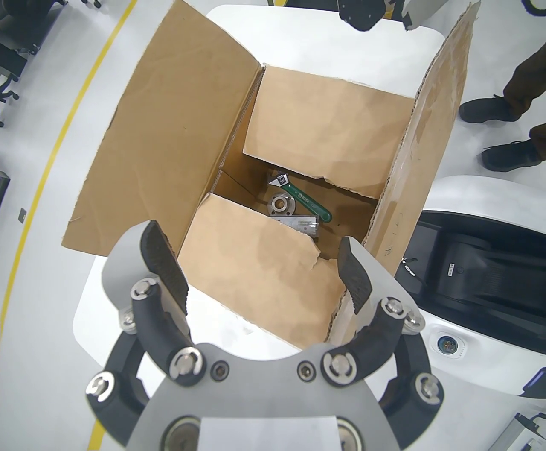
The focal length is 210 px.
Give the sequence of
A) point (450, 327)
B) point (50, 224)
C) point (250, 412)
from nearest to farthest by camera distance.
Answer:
point (250, 412)
point (450, 327)
point (50, 224)

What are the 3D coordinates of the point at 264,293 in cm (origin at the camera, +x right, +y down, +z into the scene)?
(-0.1, 7.4, 23.2)

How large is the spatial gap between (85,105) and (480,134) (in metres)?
2.61

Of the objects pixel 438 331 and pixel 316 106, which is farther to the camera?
pixel 438 331

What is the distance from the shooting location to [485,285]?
1.737 ft

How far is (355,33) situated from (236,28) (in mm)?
289

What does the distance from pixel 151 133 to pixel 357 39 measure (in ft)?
1.52

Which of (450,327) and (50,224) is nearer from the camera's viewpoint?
(450,327)

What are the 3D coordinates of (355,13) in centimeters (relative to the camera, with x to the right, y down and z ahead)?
(7.4, -17.8, 15.4)

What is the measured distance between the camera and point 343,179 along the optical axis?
0.25 metres

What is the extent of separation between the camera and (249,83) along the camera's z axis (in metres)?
0.27

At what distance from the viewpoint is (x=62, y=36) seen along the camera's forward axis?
1858 millimetres

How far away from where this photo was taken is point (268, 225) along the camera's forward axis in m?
0.24

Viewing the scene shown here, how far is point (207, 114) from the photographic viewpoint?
25.6 cm

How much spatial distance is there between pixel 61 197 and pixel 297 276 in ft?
6.77

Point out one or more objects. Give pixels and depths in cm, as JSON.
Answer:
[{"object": "metal flange", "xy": [281, 206], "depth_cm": 39.4}, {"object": "green-handled wrench", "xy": [303, 202], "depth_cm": 38.2}]

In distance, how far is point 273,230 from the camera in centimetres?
23.4

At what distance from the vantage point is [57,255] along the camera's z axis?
1.41 m
